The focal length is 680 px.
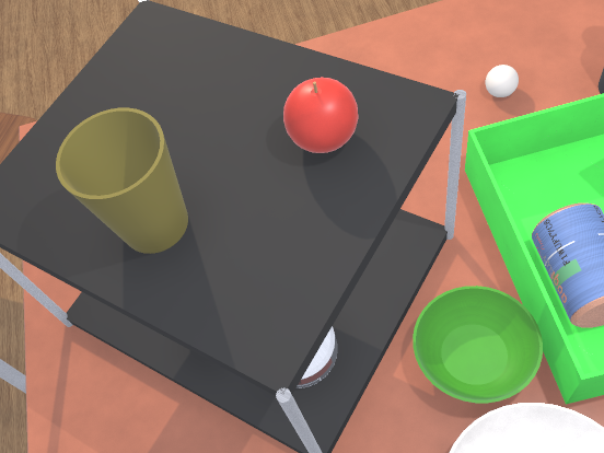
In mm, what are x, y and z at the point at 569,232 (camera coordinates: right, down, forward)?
(267, 6, 688)

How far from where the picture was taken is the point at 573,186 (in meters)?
0.80

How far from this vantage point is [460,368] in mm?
703

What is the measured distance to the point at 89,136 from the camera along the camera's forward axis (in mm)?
510

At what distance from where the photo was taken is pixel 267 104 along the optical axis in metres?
0.62

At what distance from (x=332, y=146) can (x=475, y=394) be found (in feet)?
0.99

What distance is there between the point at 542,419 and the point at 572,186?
28.7 centimetres

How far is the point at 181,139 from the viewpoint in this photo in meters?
0.61

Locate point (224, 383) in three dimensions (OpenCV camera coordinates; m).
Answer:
(-0.083, 0.168, 0.717)

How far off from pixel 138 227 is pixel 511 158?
49.9cm

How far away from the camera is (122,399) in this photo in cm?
74.3

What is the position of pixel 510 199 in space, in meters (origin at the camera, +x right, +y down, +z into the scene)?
(0.242, -0.031, 0.800)

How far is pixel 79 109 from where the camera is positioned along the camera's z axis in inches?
25.62

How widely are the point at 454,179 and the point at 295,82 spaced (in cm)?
19.0

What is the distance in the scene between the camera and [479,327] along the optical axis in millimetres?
723

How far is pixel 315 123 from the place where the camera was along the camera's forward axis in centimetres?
53.6
